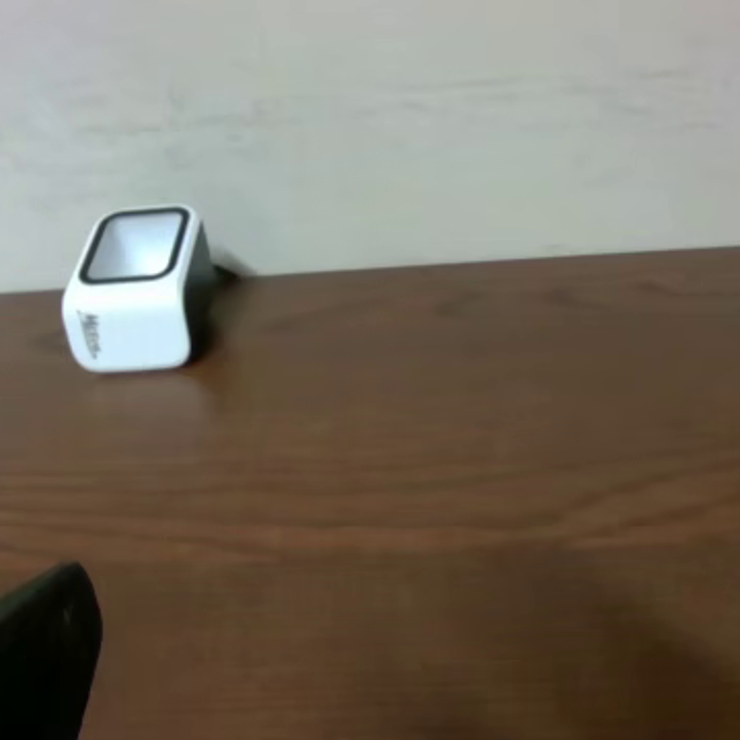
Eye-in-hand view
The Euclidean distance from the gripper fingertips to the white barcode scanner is 16 inches.
